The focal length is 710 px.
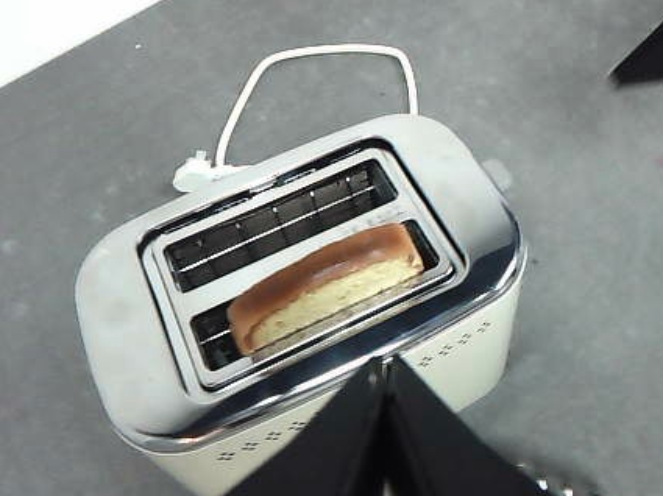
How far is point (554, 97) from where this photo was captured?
2.208 feet

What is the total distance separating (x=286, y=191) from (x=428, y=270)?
0.328 ft

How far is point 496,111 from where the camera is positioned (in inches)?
26.56

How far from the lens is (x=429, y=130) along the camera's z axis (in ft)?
1.444

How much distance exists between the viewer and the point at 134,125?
0.721m

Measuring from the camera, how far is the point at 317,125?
69.0cm

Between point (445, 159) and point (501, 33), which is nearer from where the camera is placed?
point (445, 159)

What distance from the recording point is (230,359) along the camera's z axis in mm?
383

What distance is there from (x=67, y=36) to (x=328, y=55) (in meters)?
0.282

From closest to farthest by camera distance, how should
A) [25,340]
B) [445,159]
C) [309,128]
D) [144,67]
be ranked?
[445,159]
[25,340]
[309,128]
[144,67]

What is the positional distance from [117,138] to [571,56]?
0.460 m

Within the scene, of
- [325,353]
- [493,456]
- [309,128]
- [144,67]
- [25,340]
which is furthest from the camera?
[144,67]

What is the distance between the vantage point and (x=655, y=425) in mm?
502

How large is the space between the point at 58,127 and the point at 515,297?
0.523 m

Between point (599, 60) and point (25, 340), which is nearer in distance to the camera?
point (25, 340)

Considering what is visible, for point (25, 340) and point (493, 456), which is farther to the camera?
point (25, 340)

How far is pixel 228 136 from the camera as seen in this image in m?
0.692

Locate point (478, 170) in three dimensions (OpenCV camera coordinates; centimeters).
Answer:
(8.8, -4.7, 42.0)

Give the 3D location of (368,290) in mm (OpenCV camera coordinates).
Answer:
(20, 23, 376)

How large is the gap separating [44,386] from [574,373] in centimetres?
41.8

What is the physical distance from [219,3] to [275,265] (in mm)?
500

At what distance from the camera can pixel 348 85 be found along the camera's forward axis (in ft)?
2.341

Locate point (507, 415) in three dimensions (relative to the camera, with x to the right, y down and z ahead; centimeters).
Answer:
(13.1, 12.5, 52.1)
